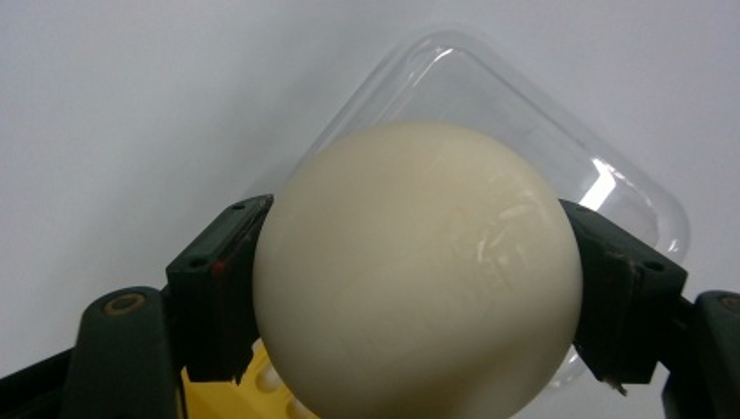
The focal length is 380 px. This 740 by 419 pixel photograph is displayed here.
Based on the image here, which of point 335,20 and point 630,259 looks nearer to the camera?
point 630,259

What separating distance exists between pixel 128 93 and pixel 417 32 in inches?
5.22

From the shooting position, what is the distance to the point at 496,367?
70mm

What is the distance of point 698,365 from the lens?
0.06m

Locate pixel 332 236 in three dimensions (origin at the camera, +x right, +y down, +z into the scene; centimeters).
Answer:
(-0.7, 0.5, 7.1)

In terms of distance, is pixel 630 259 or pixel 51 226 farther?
pixel 51 226

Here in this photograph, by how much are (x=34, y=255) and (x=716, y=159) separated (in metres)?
0.30

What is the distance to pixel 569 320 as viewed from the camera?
0.07 meters

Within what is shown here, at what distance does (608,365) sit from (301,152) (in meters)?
0.13

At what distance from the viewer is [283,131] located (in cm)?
16.6

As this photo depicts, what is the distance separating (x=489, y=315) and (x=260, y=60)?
5.81 inches

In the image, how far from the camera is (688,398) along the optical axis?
0.06 m

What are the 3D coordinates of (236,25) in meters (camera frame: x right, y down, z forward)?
(-0.059, -0.082, 0.167)

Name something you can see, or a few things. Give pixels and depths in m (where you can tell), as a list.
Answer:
- clear tray [611, 187]
- cream ball [417, 269]: 0.067 m

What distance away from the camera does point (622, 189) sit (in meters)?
0.16

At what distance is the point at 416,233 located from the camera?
0.223ft

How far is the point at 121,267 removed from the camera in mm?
174

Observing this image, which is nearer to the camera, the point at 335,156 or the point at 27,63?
the point at 335,156
